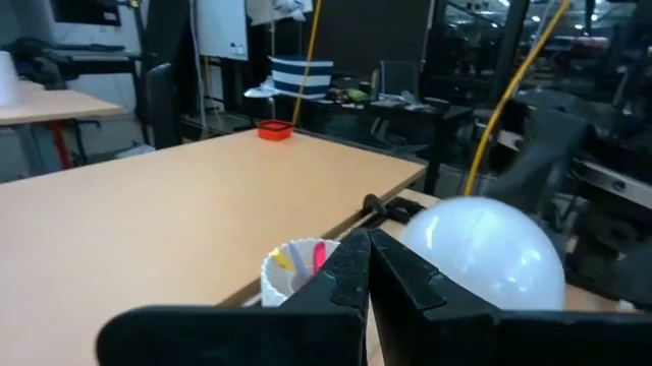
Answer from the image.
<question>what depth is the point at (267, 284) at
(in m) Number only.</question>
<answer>0.332</answer>
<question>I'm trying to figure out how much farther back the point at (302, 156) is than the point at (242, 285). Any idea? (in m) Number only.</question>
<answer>0.581</answer>
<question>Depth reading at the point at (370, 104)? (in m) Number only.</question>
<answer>2.054</answer>
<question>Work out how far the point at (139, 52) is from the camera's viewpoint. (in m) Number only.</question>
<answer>2.657</answer>
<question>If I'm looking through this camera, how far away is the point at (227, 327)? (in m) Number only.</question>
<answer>0.034</answer>
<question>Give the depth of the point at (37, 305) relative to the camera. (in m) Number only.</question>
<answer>0.447</answer>
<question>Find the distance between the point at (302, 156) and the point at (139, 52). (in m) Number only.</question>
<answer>2.360</answer>
